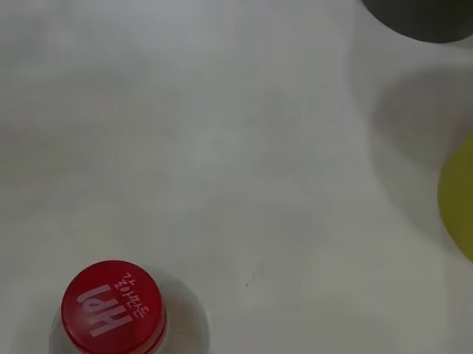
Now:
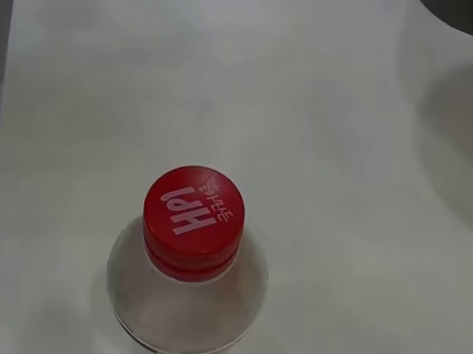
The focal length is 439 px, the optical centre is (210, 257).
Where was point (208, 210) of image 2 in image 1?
[124, 308]
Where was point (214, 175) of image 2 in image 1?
[130, 269]
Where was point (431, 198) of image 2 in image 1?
[387, 209]
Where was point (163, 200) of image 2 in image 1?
[80, 301]
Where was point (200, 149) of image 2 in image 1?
[155, 178]
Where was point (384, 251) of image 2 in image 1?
[344, 267]
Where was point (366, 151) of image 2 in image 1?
[322, 167]
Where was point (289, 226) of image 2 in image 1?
[248, 250]
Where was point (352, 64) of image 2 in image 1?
[303, 79]
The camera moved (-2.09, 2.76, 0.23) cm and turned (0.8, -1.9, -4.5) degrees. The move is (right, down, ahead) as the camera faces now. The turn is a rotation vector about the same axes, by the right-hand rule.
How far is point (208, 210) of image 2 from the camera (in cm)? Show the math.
Match in image 1: (124, 308)
Lens distortion: small
With the camera's turn undone = (124, 308) rotated by (-0.8, 1.9, 4.5) degrees = (135, 308)
Disparity in y = 308 - 210 = 98 px
Pixels from centre = 308 - 257 = 51 px
Depth = (focal length * move down - pixels from centre * move ahead) / disparity = (439 * 2.76 - 51 * 0.23) / 98 = (1211.64 - 11.73) / 98 = 1199.91 / 98 = 12.2 cm
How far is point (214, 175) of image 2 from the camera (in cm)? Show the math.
Match in image 1: (130, 269)
Lens distortion: small
With the camera's turn undone = (130, 269) rotated by (-0.8, 1.9, 4.5) degrees = (144, 269)
Disparity in y = 269 - 175 = 94 px
Pixels from centre = 269 - 257 = 12 px
Depth = (focal length * move down - pixels from centre * move ahead) / disparity = (439 * 2.76 - 12 * 0.23) / 94 = (1211.64 - 2.76) / 94 = 1208.88 / 94 = 12.9 cm
